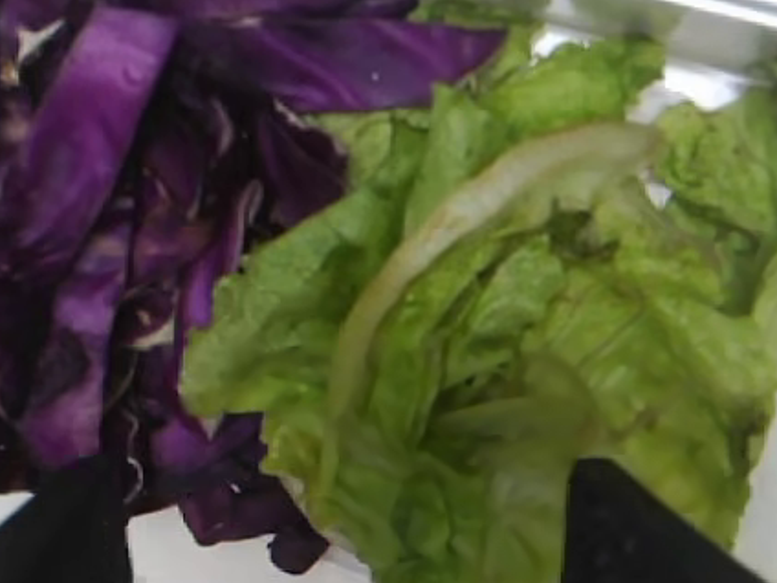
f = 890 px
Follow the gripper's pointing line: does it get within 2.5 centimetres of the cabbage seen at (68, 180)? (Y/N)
N
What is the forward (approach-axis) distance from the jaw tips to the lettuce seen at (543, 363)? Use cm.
4.5
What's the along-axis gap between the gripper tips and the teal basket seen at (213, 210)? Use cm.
not in frame
